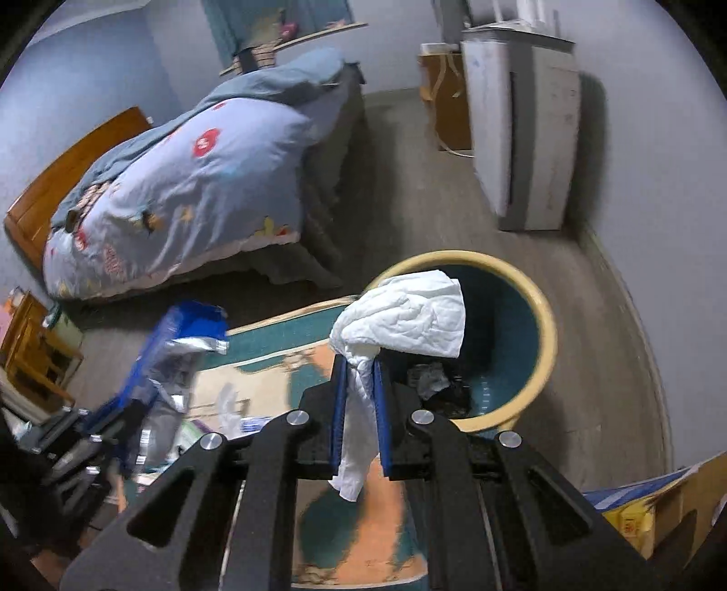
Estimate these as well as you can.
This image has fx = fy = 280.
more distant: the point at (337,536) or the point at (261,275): The point at (261,275).
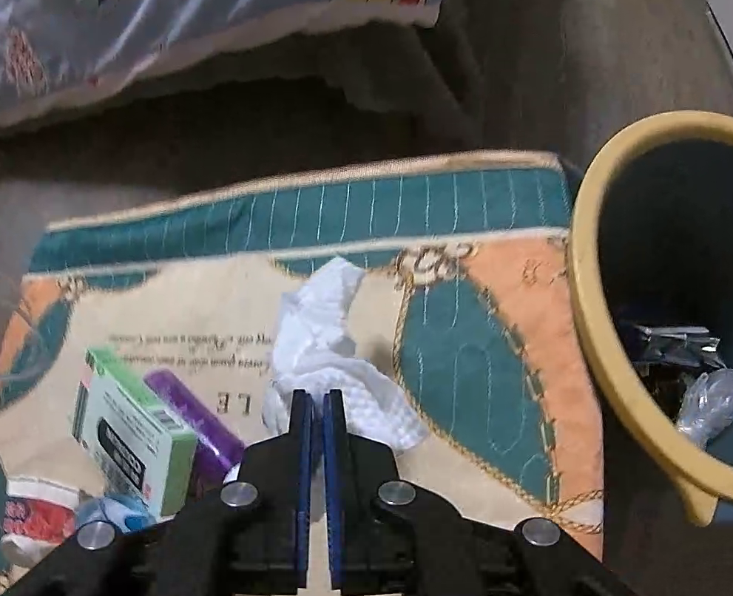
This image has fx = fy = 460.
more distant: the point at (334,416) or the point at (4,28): The point at (4,28).
